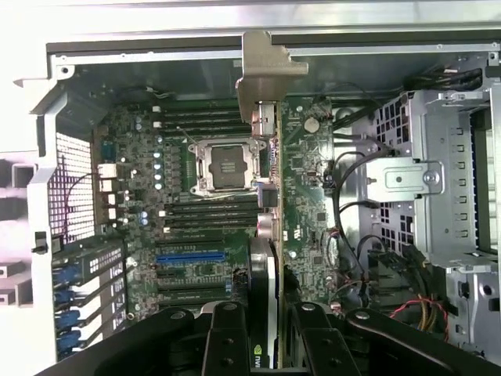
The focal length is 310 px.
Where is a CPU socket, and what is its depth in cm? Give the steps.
Location: (227, 160)
Edge pixels: (197, 168), (259, 165)
Apparent span = sqrt((259 - 197)**2 + (168 - 165)**2) = 62 px
Actual span ~ 8.3 cm
Distance from the camera = focal length * actual span / apparent span = 310 * 8.3 / 62 = 41.5 cm
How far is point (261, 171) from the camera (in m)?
0.410
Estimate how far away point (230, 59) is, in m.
0.281
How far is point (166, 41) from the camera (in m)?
0.260
